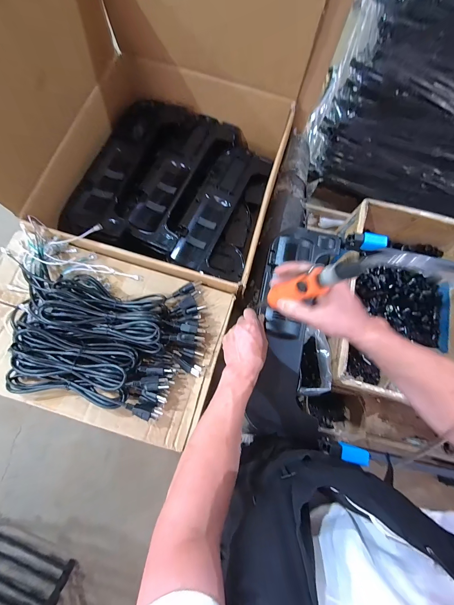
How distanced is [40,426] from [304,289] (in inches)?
61.39

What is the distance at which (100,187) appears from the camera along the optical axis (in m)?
0.67

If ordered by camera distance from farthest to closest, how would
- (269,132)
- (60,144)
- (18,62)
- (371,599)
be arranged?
(269,132), (60,144), (18,62), (371,599)

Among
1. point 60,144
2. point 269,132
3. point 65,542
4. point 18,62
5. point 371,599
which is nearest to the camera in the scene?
point 371,599

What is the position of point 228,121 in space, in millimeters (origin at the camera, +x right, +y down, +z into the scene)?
(3, -584, 799)

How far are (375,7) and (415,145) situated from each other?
58.8cm

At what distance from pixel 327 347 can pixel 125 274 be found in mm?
532

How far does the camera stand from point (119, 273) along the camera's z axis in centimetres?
56.2

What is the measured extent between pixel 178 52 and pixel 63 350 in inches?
31.80

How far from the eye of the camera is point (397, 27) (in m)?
0.87

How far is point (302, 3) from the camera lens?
19.63 inches

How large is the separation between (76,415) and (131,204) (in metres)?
0.54

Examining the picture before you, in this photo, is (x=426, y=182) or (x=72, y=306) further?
(x=426, y=182)

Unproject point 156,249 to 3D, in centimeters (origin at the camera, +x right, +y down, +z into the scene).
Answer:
(-18.8, -14.1, 66.5)

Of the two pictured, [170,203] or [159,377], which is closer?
[159,377]

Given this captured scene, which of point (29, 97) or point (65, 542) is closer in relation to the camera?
point (29, 97)

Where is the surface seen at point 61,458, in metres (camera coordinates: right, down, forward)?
(-0.838, 0.788, 1.253)

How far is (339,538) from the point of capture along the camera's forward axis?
0.857 feet

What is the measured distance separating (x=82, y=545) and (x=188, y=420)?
4.459 feet

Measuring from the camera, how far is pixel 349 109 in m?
1.14

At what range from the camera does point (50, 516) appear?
121.3cm

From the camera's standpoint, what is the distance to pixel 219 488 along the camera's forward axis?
335 millimetres

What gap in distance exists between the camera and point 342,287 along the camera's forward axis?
0.35m
